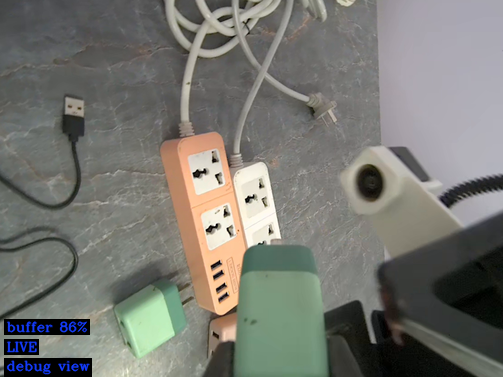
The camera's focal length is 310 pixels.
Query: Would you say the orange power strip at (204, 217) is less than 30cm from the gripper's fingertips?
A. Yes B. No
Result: A
